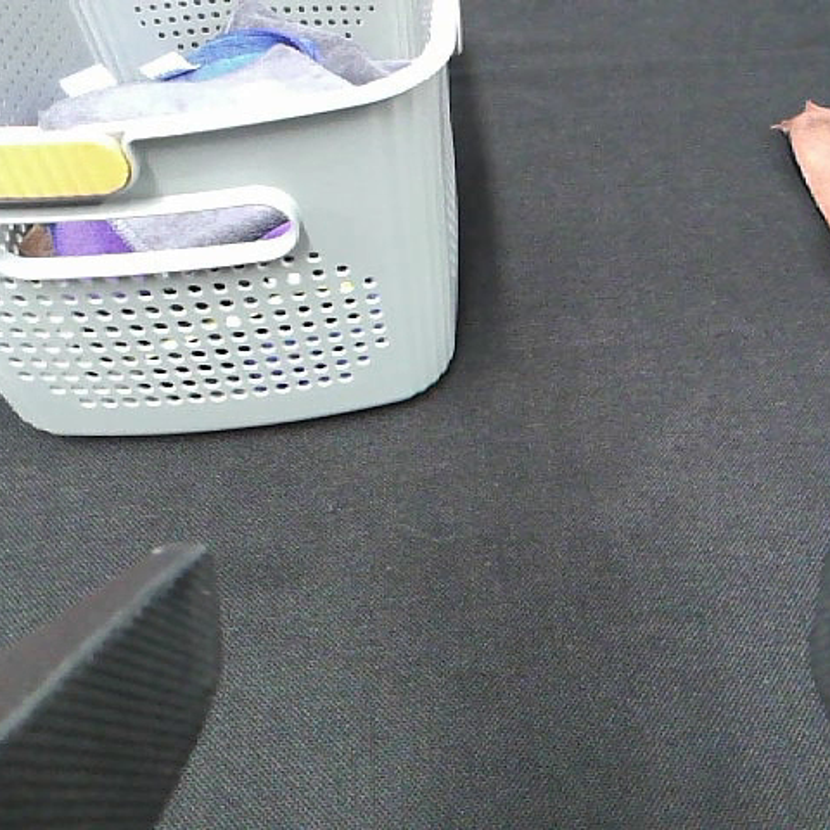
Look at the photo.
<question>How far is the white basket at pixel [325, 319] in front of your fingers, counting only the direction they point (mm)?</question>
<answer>Approx. 255 mm.</answer>
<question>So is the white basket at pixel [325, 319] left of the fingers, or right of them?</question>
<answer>Left.</answer>
